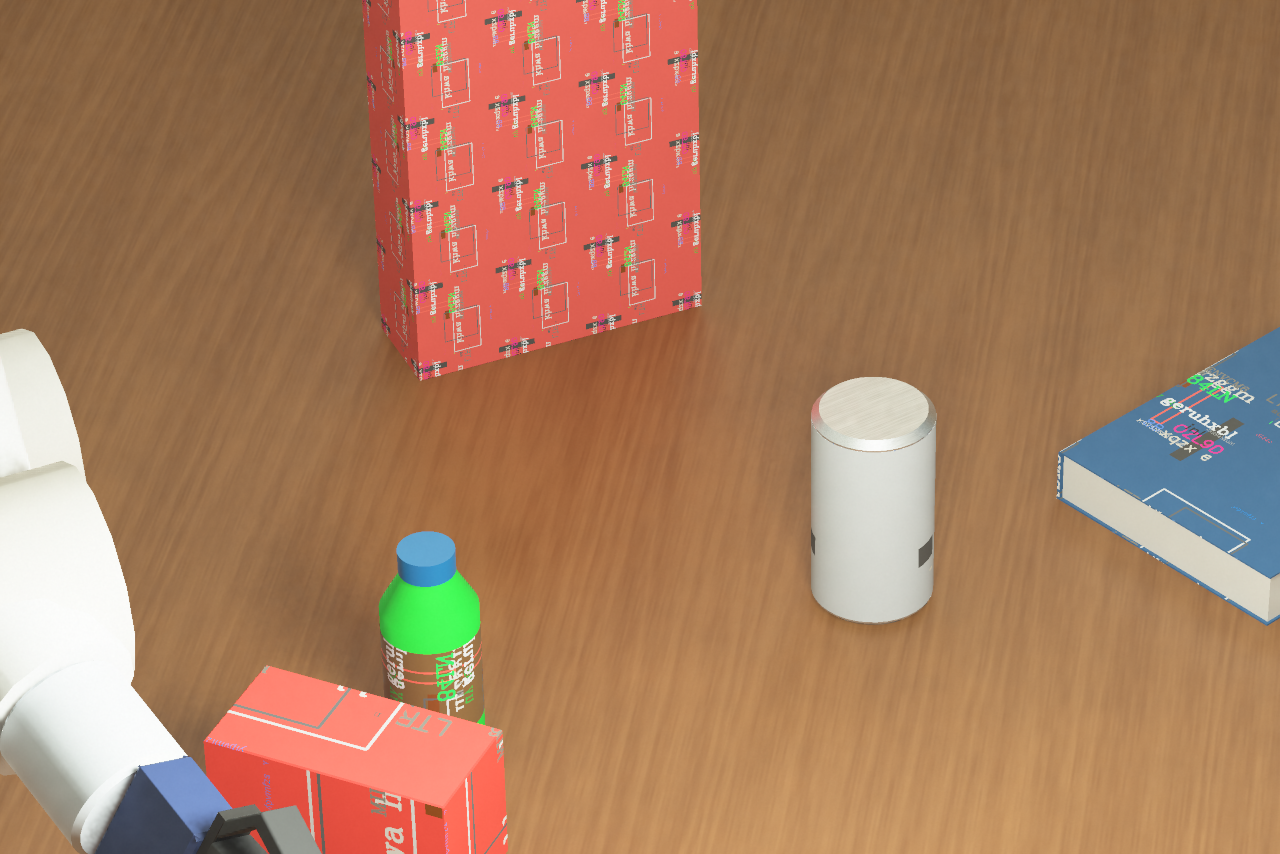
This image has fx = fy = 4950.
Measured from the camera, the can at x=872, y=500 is 8.5ft away.
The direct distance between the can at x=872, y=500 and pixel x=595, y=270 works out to 1.1ft.
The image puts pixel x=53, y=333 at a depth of 9.5ft.
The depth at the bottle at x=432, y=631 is 8.3ft.
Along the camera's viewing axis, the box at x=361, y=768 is 8.0ft out.
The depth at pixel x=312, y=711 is 8.1ft.
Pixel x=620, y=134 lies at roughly 9.2ft from the camera.
